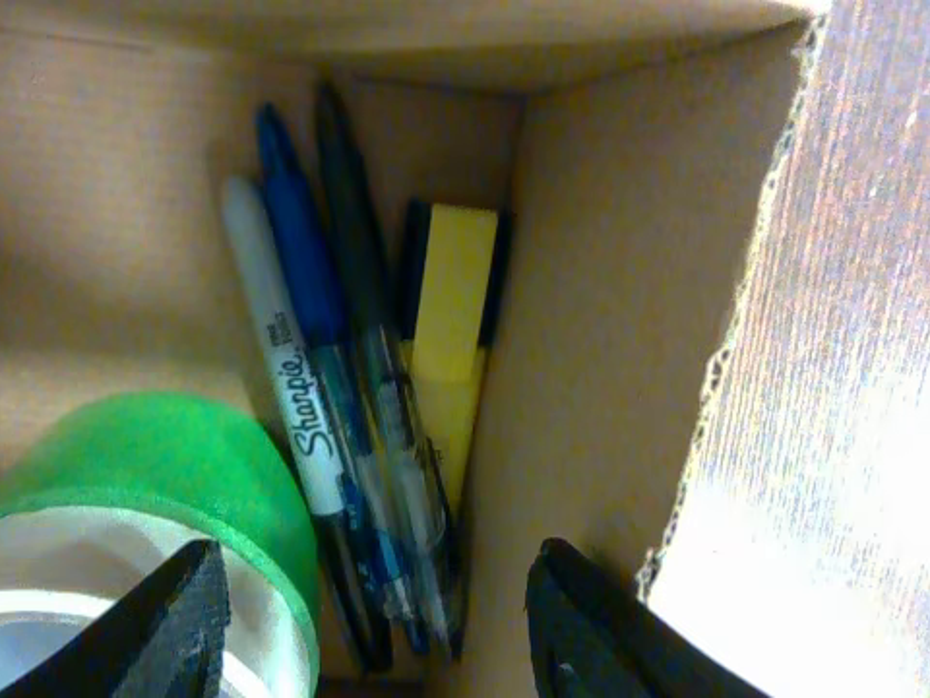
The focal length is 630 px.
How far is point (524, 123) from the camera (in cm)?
15.2
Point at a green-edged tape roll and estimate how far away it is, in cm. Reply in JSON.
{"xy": [161, 454], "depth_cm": 14.2}
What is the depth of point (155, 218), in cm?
15.6
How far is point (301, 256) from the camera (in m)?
0.154
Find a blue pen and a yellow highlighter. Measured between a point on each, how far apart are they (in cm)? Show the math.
Blue pen: at (312, 282), depth ≈ 15.4 cm
Yellow highlighter: at (454, 260), depth ≈ 15.0 cm
Offset across the image ≈ 3.4 cm
Depth offset = 15.4 − 15.0 = 0.4 cm
Distance = √(offset across the image² + depth offset²) = √(3.4² + 0.4²) = 3.4 cm
